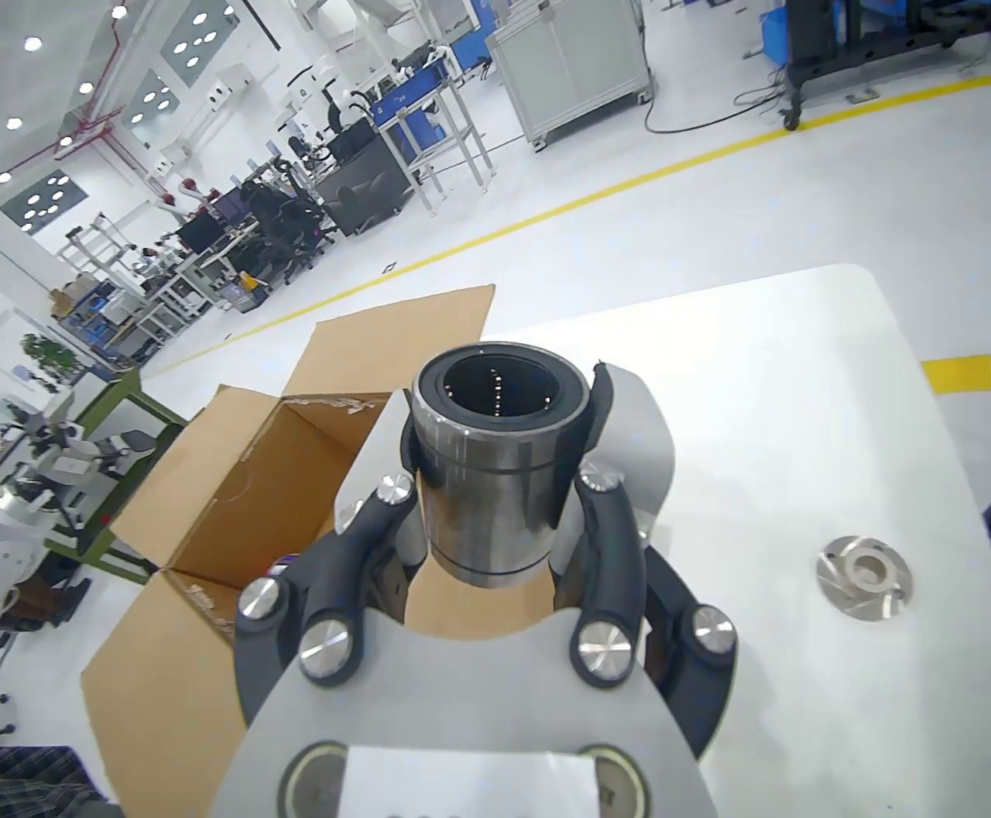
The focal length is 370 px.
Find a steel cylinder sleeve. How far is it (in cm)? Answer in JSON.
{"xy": [495, 472], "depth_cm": 9.5}
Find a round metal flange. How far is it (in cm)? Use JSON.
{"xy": [863, 577], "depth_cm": 21.8}
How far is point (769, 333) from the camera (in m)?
0.38
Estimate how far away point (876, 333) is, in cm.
31.8
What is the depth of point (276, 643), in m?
0.06
